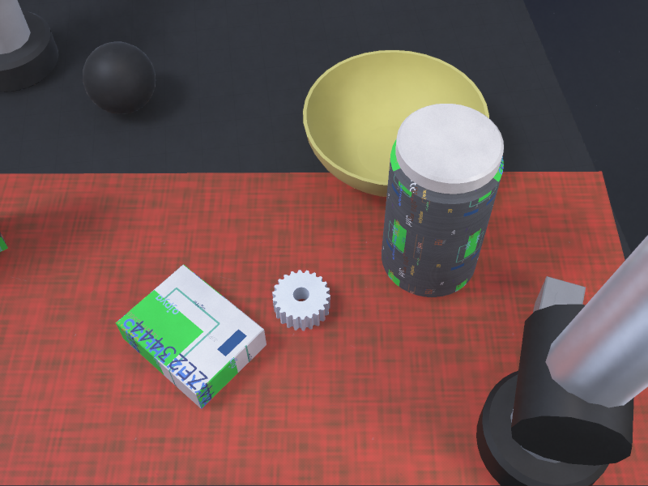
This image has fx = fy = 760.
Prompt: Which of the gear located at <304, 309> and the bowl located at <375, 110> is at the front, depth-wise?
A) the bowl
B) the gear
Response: B

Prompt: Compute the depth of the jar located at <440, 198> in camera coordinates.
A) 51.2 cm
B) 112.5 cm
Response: A

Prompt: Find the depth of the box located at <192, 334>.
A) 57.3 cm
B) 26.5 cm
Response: A

